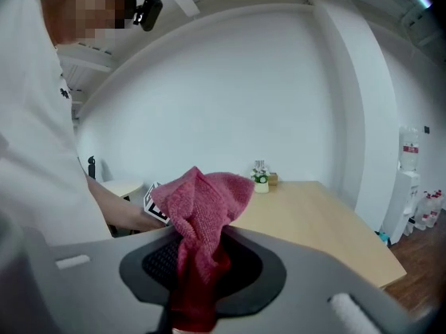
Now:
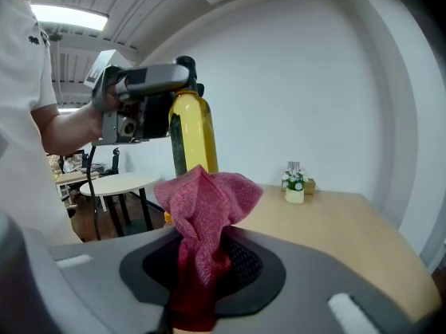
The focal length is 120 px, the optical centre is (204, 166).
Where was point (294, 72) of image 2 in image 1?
[259, 87]
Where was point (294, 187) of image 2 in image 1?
[259, 181]
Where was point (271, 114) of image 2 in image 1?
[240, 123]
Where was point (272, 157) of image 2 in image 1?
[242, 158]
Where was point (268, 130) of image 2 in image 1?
[237, 136]
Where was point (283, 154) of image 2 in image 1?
[251, 155]
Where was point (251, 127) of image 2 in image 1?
[224, 134]
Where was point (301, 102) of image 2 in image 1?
[264, 113]
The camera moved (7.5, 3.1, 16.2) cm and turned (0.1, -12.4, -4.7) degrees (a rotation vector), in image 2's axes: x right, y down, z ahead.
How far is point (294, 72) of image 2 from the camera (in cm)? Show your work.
Same point in image 1: (259, 87)
Lens distortion: too large to triangulate
Depth by eye ≈ 61.5 cm
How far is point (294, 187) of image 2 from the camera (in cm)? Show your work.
Same point in image 1: (259, 181)
Lens distortion: too large to triangulate
Depth by eye ≈ 54.8 cm
